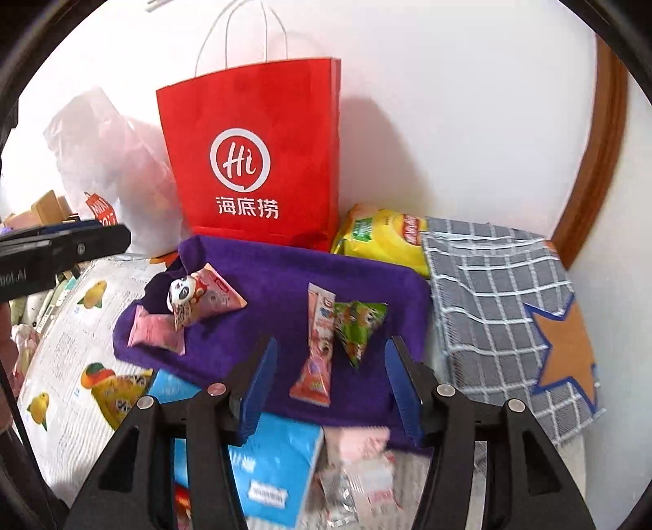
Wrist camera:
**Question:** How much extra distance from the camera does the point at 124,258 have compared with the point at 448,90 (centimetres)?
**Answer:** 9.1

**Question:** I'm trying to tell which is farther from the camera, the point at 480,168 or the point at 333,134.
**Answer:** point at 480,168

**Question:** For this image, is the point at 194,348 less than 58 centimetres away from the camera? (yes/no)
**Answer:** Yes.

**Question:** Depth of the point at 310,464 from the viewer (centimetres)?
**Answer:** 13.7

